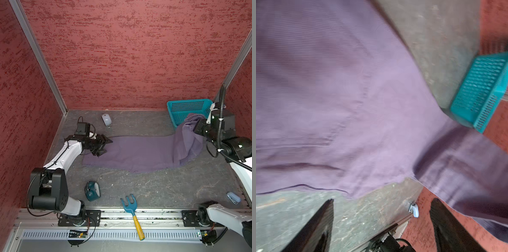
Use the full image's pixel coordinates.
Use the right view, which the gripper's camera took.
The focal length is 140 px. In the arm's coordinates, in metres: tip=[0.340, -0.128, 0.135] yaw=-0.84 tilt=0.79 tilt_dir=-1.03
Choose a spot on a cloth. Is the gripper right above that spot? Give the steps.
Cloth: pixel (311, 97)
Where the gripper would land: (308, 129)
Offset right in the image ≈ 0.014 m
Offset up in the image ≈ 0.031 m
Image right, in the arm's axes = (cos(yaw), sin(yaw)) = (cos(-0.84), sin(-0.84)) = (0.667, -0.745)
Image up, in the arm's axes = (-sin(yaw), cos(yaw)) = (0.745, 0.667)
Move = offset right × image right + offset up × image up = 0.014 × (0.667, -0.745) + 0.031 × (0.745, 0.667) = (0.032, 0.010) m
Target = tip + move = (0.340, -0.128) + (0.032, 0.010) = (0.372, -0.118) m
Length of the move = √(0.032² + 0.010²) = 0.034 m
Lined up (within 0.02 m)? 0.034 ≥ 0.02, so no
